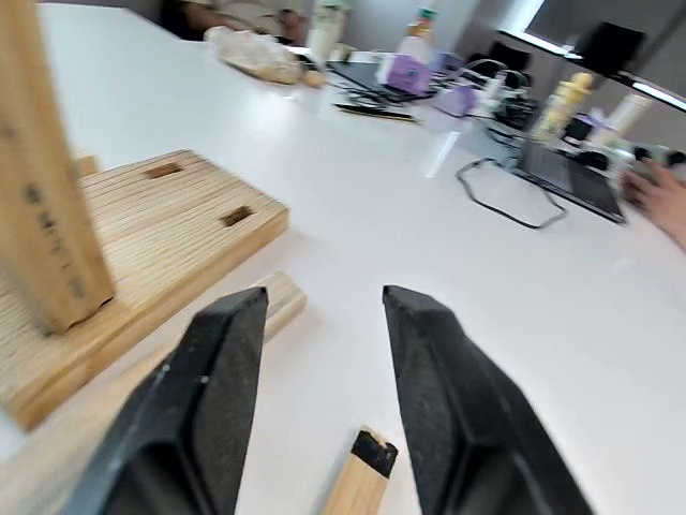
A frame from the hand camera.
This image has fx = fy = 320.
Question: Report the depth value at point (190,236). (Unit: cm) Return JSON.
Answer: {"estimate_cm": 23}

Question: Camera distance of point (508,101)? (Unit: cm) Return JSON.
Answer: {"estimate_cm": 91}

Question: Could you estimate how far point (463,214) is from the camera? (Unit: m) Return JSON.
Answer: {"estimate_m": 0.43}

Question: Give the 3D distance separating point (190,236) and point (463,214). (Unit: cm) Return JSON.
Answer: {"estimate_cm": 34}

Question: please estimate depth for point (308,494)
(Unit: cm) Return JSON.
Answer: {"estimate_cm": 16}

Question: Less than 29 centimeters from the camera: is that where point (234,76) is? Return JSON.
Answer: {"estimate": false}

